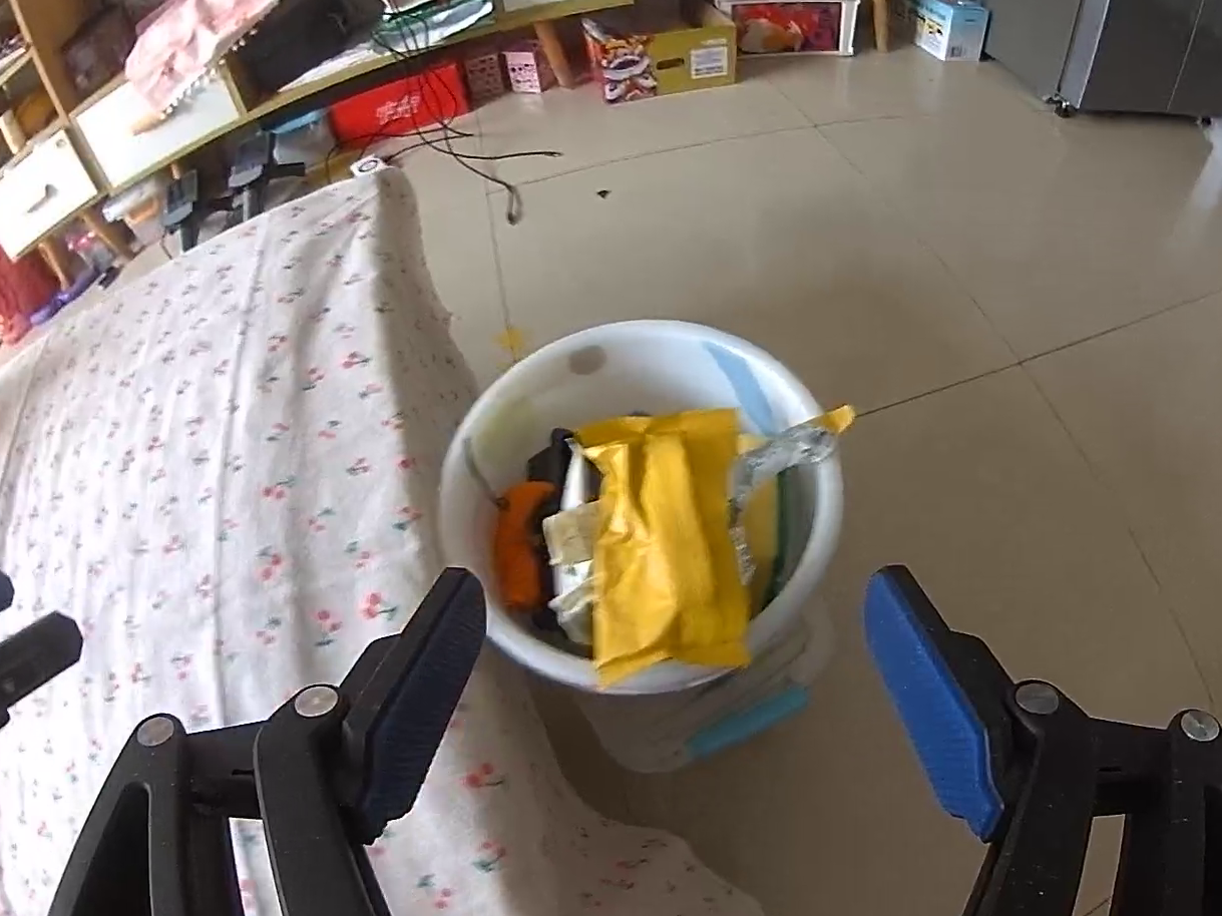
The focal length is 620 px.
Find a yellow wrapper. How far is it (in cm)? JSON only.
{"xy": [670, 593], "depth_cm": 22.5}
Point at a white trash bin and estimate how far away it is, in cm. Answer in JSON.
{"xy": [653, 367], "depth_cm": 34.2}
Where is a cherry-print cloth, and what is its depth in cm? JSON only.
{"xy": [208, 467], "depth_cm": 27.6}
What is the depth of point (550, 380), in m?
0.327
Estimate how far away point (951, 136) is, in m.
1.011
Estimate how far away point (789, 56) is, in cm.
120.9
